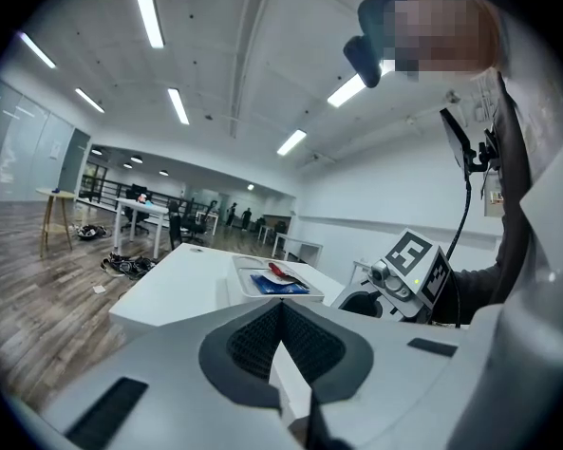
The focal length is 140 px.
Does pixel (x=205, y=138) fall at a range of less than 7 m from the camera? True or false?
true

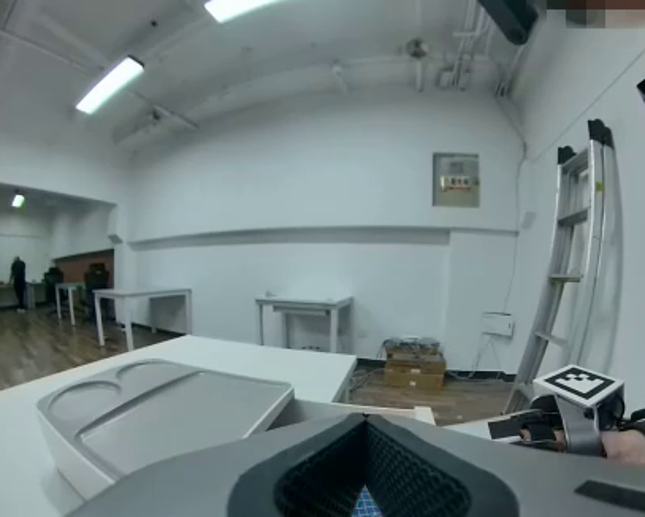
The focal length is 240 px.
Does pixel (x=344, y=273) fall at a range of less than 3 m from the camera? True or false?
true

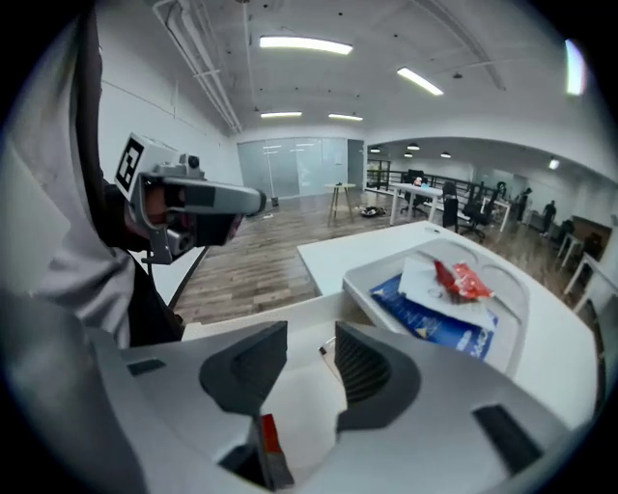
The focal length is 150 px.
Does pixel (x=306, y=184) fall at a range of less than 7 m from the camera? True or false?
true

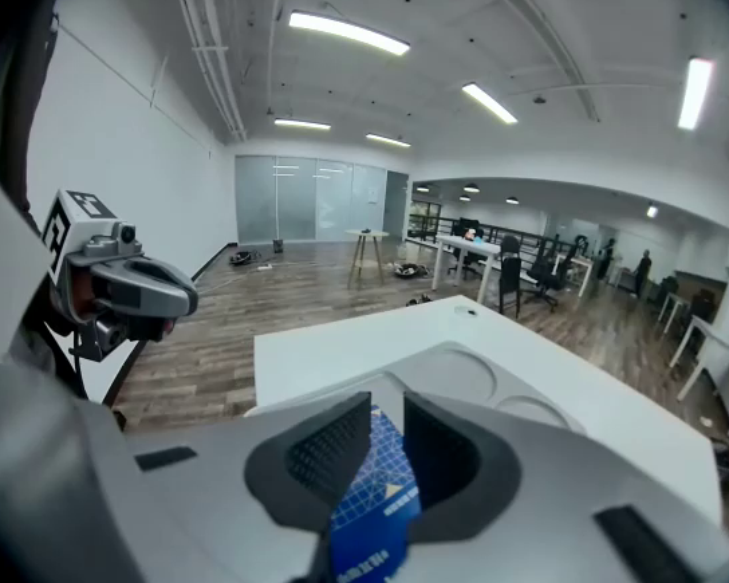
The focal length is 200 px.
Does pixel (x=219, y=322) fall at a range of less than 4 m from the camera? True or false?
true

